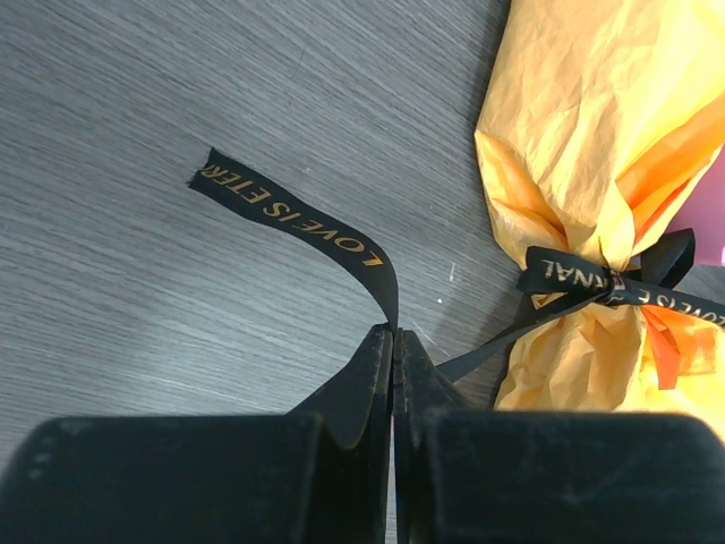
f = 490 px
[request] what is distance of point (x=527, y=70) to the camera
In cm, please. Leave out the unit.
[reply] 22.6
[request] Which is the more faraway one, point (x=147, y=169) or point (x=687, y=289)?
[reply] point (x=687, y=289)
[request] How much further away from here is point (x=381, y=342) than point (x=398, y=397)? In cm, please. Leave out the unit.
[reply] 3.3
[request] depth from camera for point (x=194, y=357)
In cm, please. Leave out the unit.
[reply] 23.0
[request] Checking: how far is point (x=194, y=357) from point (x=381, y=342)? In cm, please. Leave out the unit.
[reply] 13.5
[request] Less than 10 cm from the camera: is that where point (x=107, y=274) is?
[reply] no
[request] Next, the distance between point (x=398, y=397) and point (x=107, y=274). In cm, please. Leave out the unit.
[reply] 16.3
